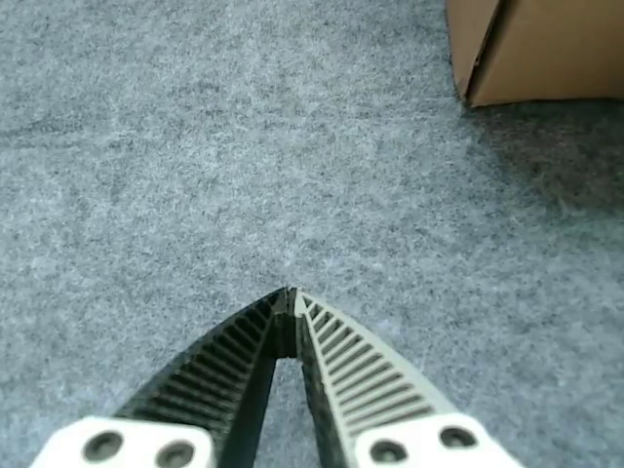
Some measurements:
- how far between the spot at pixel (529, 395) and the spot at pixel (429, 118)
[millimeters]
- Approx. 91 mm
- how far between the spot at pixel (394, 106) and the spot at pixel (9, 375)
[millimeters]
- Approx. 158 mm
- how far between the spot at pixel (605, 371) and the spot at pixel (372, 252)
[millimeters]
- Approx. 74 mm
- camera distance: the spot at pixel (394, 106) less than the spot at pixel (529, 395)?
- No
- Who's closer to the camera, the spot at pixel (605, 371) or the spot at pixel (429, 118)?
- The spot at pixel (605, 371)
